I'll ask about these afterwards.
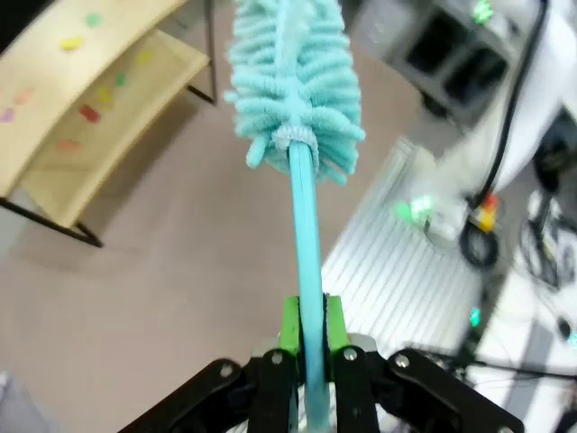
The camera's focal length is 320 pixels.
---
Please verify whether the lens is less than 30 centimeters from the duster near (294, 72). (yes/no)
Yes
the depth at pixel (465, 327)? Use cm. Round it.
87 centimeters
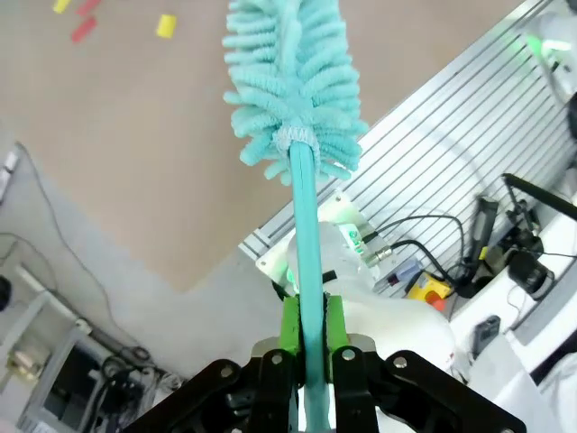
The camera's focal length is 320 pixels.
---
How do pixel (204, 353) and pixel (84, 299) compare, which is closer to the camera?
Pixel (84, 299)
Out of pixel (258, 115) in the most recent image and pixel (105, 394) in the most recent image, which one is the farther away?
Pixel (105, 394) in the most recent image
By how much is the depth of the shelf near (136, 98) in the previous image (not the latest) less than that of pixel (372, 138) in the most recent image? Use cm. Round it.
12 centimeters
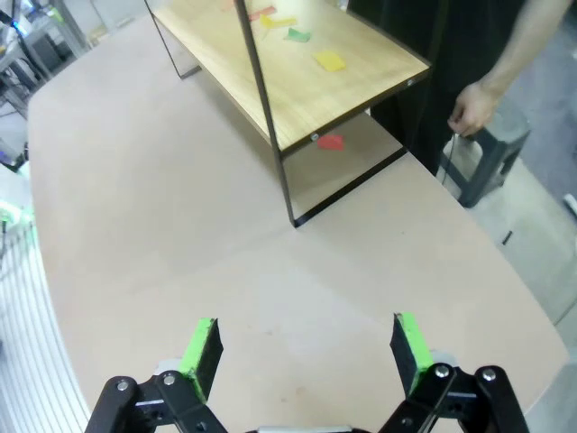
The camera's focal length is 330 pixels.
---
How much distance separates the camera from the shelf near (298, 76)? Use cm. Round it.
30 centimeters
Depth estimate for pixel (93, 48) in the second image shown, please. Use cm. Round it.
37 centimeters
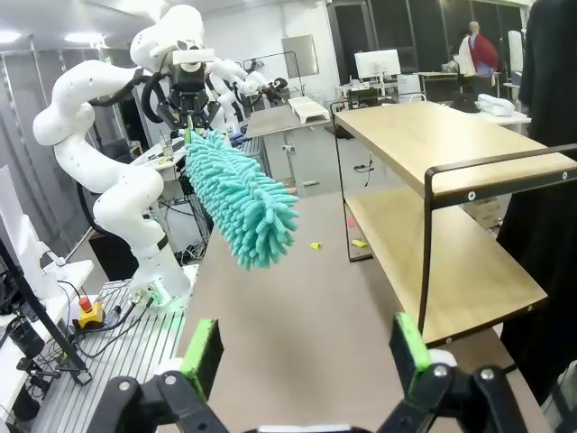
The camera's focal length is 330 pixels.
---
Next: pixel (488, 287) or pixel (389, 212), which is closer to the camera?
Pixel (488, 287)
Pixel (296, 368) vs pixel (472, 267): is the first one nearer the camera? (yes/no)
No
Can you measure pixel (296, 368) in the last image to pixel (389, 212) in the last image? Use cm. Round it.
32 centimeters
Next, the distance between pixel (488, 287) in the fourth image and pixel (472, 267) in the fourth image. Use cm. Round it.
5 centimeters
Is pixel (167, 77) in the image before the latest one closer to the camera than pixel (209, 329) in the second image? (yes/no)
Yes
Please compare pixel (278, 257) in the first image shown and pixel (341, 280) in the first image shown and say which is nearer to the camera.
Pixel (278, 257) in the first image shown
